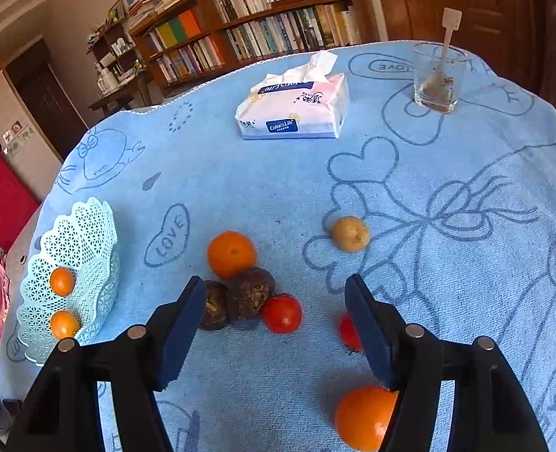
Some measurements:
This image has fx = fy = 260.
Query: which of the point at [197, 174] and the point at [297, 184] does the camera see from farther away
Result: the point at [197, 174]
Query: which of the point at [434, 322] and the point at [210, 216] does the camera see from farther away
Result: the point at [210, 216]
Query: which of the point at [469, 254] and the point at [208, 228] does the camera see from farther away
Result: the point at [208, 228]
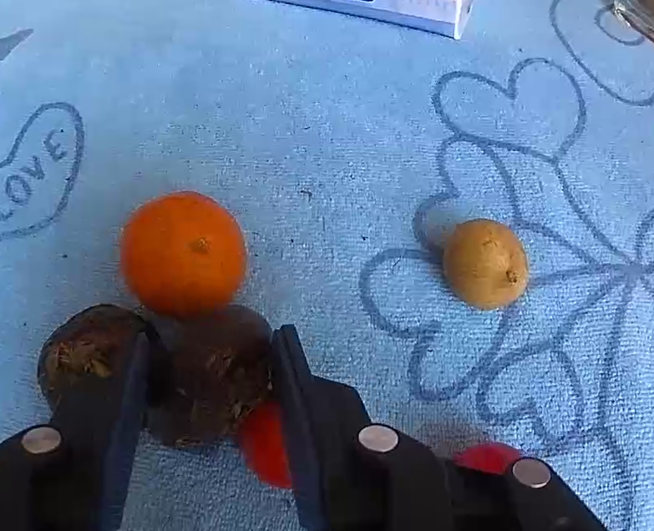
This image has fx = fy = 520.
Query: which of the point at [103, 523] and the point at [357, 133] does the camera see from farther away
Result: the point at [357, 133]
Query: which of the point at [58, 476] and the point at [77, 355] does the camera see from farther away
Result: the point at [77, 355]
Query: which of the point at [281, 123] and the point at [150, 422] does the camera see from farther away
Result: the point at [281, 123]
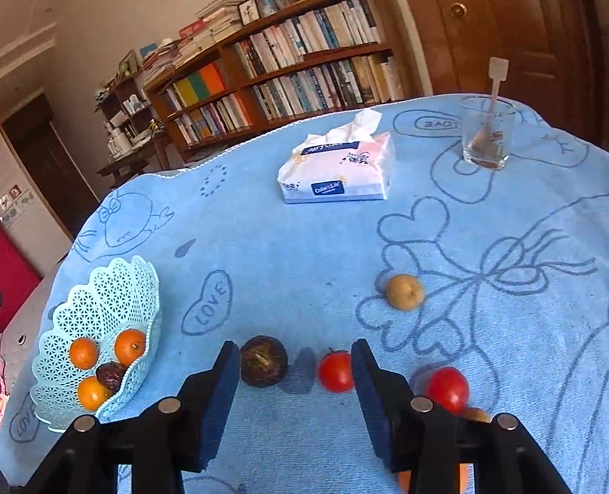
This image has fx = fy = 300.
Query: which of the point at [355, 40] and the point at [137, 59] does the camera see from farther away
Result: the point at [137, 59]
Query: which of the point at [171, 248] and the point at [155, 358] does the camera see from farther away
Result: the point at [171, 248]
Query: which of the point at [132, 151] and the point at [497, 117] does the camera see from farther away
Result: the point at [132, 151]
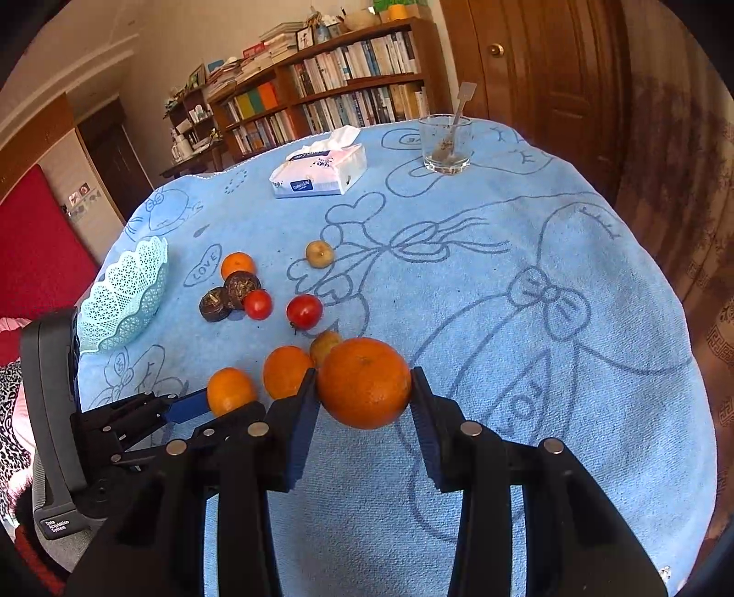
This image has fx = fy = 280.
Query: which of the point at [432, 504] and the point at [314, 80] does the camera see from farther away
Result: the point at [314, 80]
Query: which of the point at [365, 352] and the point at [456, 277] does the camera see from farther away
Result: the point at [456, 277]
Query: which of the point at [522, 147] and the point at [371, 371] does the camera see from farther away
Result: the point at [522, 147]
